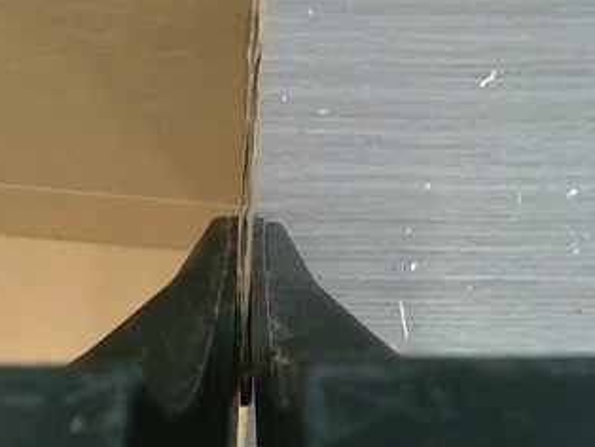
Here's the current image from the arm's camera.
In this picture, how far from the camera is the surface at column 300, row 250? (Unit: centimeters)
35.1 centimeters

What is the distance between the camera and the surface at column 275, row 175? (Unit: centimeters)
36.5 centimeters

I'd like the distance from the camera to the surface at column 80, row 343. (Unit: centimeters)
32.4 centimeters

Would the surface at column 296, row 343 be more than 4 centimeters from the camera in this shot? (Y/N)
Y

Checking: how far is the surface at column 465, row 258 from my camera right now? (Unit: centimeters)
35.1 centimeters

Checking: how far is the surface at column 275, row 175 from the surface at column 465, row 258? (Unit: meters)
0.097 meters

